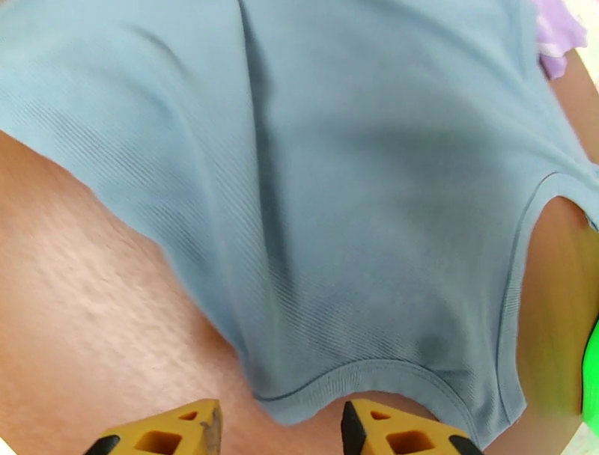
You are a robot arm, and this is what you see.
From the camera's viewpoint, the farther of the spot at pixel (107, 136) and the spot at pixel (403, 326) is the spot at pixel (403, 326).
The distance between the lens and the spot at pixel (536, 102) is 0.16 meters.
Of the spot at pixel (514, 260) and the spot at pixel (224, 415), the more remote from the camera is the spot at pixel (514, 260).
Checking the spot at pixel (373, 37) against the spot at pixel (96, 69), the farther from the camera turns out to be the spot at pixel (373, 37).
